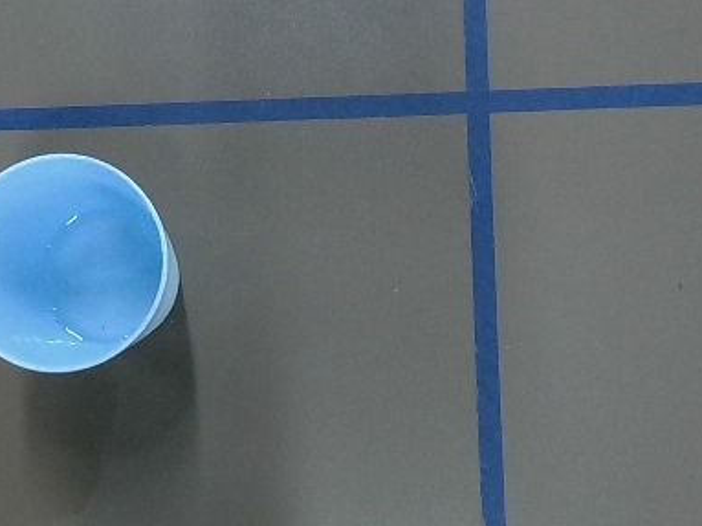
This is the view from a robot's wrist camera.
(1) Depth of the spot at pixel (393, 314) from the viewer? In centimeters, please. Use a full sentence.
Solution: From the viewpoint of this photo, the spot at pixel (393, 314) is 37.1 centimeters away.
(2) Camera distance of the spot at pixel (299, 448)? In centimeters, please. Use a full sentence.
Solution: From where the picture was taken, the spot at pixel (299, 448) is about 36.6 centimeters away.
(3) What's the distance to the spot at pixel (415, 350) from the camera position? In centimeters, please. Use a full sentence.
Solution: The z-distance from the camera to the spot at pixel (415, 350) is 37.0 centimeters.
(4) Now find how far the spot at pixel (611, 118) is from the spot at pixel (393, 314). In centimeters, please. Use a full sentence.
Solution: In the real scene, the spot at pixel (393, 314) and the spot at pixel (611, 118) are separated by 12.8 centimeters, point to point.
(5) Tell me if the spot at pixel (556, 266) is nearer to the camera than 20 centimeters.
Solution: no
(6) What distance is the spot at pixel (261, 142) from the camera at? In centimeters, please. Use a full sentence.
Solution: In this image, the depth of the spot at pixel (261, 142) is roughly 37.3 centimeters.
